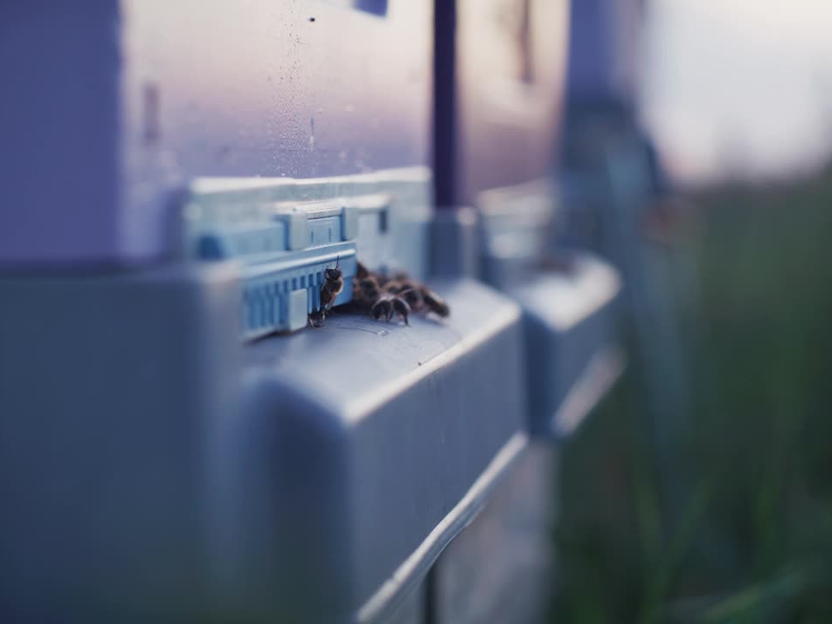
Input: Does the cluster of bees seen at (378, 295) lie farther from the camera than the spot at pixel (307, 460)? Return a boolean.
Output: true
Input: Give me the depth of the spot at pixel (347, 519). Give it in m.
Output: 0.565 meters
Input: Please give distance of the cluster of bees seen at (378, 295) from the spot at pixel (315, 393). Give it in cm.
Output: 14.2 centimeters
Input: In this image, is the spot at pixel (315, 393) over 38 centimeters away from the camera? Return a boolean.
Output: true
